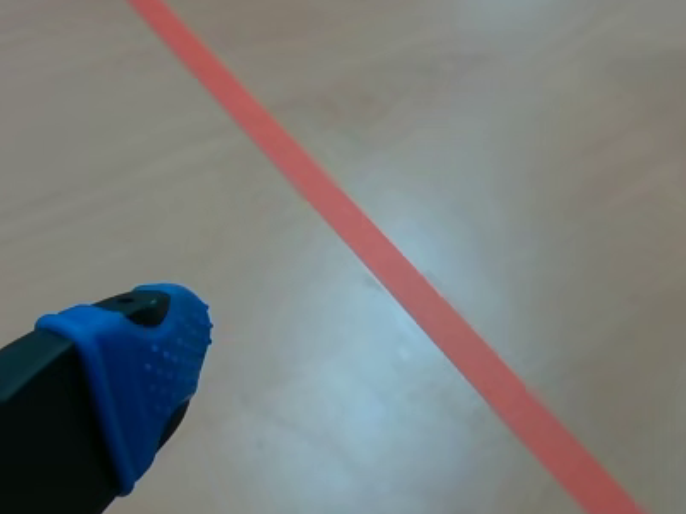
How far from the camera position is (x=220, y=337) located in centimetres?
31.2

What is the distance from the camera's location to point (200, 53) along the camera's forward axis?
0.44 meters

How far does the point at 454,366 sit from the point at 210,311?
0.12 metres

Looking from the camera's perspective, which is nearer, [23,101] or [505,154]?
[505,154]

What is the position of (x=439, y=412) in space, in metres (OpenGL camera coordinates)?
(0.042, -0.067, -0.284)

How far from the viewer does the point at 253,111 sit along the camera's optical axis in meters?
0.41

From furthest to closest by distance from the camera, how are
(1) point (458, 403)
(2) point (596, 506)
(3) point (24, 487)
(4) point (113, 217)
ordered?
(4) point (113, 217)
(1) point (458, 403)
(2) point (596, 506)
(3) point (24, 487)

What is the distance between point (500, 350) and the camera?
30.1cm

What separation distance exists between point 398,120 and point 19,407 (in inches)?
13.40

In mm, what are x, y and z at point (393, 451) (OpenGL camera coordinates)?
(21, -80, -274)

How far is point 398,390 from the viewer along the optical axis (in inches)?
11.46

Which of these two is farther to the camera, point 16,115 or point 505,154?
point 16,115

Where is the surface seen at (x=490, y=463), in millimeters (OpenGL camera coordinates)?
(61, -85, -268)

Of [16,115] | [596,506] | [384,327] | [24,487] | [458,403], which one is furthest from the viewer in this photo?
[16,115]

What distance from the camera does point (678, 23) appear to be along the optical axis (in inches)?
17.85

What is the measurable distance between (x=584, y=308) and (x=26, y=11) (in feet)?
1.33

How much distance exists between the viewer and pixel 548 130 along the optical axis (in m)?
0.39

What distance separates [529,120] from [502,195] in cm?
6.6

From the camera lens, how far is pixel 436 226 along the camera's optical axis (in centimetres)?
34.7

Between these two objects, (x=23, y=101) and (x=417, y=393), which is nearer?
(x=417, y=393)

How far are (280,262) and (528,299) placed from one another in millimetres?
122

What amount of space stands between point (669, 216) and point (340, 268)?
18.0 cm

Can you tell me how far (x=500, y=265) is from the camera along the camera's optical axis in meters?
0.33
